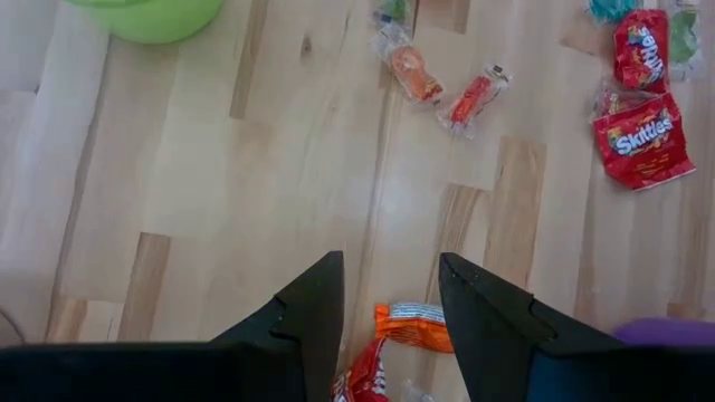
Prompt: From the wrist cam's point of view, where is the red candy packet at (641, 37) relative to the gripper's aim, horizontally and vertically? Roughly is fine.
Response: right by 23 centimetres, then up by 9 centimetres

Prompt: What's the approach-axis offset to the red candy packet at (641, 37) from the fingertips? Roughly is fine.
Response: 24 centimetres

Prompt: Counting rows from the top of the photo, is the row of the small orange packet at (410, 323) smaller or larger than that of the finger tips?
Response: larger

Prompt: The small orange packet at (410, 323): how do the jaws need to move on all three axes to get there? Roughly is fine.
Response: right by 3 centimetres, then down by 12 centimetres, then forward by 12 centimetres

